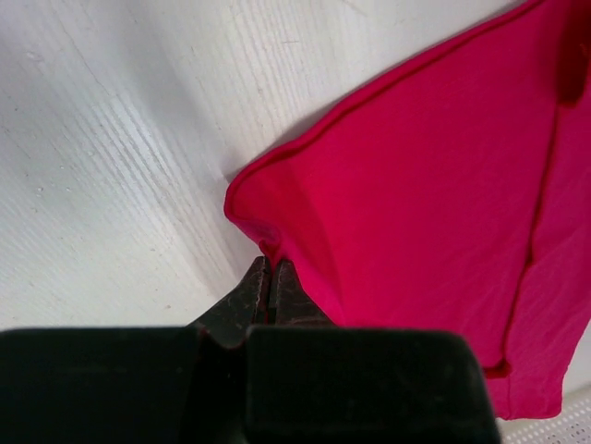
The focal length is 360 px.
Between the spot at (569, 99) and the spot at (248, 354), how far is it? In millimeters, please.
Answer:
around 254 millimeters
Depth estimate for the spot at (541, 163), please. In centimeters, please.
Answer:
around 24.0 centimeters
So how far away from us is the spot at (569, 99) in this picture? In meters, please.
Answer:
around 0.210 meters
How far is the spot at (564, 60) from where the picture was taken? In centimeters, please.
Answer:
around 19.3 centimeters
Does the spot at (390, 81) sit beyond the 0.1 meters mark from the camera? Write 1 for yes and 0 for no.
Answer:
1
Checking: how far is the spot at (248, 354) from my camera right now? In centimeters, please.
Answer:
around 4.2 centimeters
